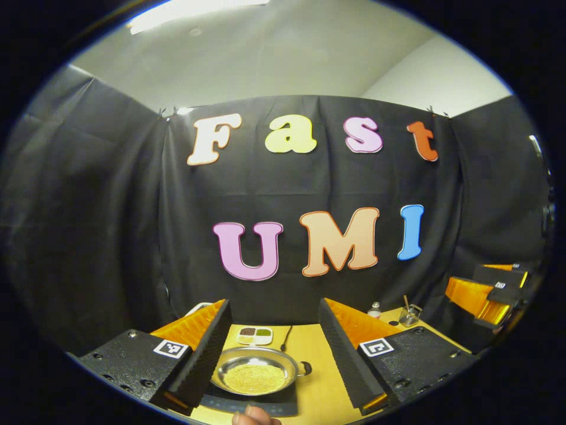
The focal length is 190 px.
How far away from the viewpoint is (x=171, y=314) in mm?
734

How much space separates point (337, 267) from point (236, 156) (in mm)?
690

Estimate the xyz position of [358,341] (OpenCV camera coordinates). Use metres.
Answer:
(0.042, 0.078, 0.073)

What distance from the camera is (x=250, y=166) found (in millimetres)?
758

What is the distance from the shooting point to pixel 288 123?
75.8 cm

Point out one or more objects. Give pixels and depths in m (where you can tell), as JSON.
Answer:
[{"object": "glass", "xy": [410, 316]}, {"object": "steel pot", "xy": [256, 375]}, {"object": "bottle", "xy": [374, 310], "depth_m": 0.608}, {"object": "dark induction cooktop", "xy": [274, 407]}, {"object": "black cable", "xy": [283, 346]}]

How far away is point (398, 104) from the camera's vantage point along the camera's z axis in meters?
0.732

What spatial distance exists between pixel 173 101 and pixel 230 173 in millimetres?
1093

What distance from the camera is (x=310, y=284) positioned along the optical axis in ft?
2.461

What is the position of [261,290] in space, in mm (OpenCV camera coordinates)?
(-91, 384, 756)

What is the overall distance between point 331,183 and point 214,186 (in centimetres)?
49.1

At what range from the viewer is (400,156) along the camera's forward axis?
73.0cm

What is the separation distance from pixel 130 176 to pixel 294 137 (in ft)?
2.496

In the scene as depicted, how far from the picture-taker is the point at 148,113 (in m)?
0.678

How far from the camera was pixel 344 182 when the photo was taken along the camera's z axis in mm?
740
